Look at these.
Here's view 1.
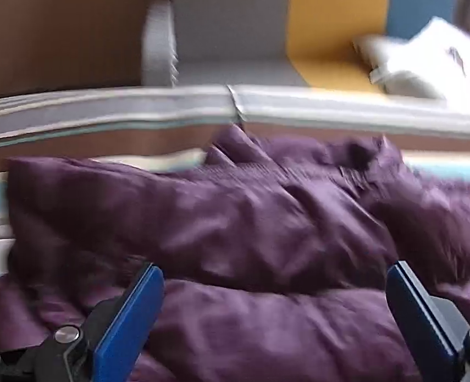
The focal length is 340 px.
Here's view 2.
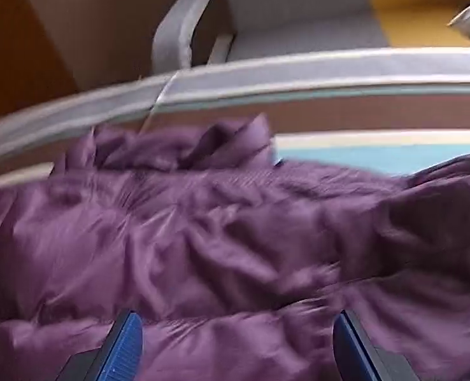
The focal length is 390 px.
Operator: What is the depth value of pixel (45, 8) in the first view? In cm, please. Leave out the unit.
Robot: 105.8
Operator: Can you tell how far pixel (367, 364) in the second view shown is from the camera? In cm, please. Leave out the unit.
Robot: 8.4
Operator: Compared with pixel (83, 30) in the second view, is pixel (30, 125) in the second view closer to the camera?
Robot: Yes.
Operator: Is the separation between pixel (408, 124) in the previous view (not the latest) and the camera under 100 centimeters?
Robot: Yes.
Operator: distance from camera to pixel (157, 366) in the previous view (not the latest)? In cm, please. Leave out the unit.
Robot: 16.4
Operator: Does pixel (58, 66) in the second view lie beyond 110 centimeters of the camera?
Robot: Yes.
